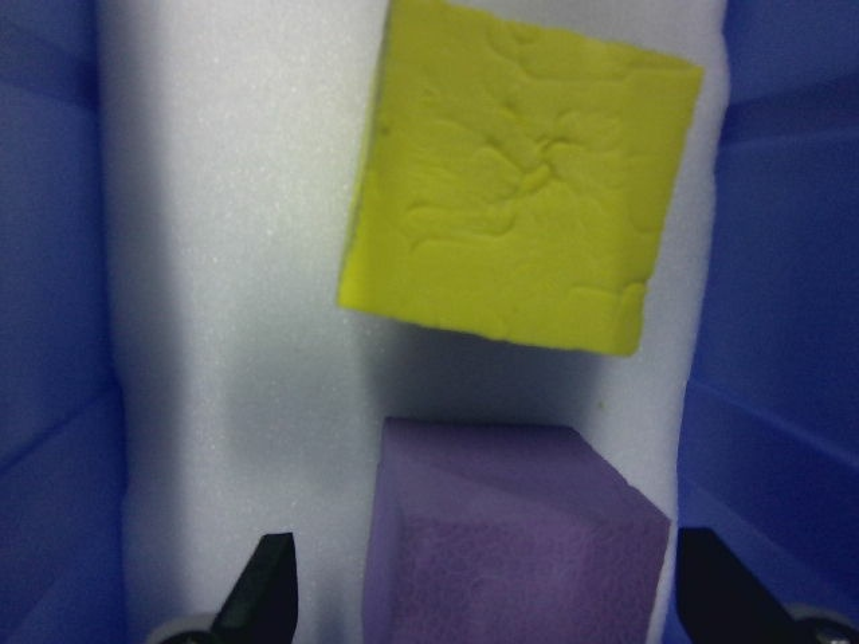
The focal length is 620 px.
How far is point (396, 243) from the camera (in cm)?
11.9
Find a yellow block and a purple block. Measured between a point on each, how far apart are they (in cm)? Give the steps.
Yellow block: pixel (517, 176), depth ≈ 11.9 cm
Purple block: pixel (517, 538), depth ≈ 13.0 cm
Gap across the image ≈ 7.3 cm
Depth gap = 13.0 - 11.9 = 1.1 cm
Distance = √(gap across the image² + depth gap²) = √(7.3² + 1.1²) = 7.4 cm
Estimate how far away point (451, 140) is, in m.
0.117
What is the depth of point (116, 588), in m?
0.175
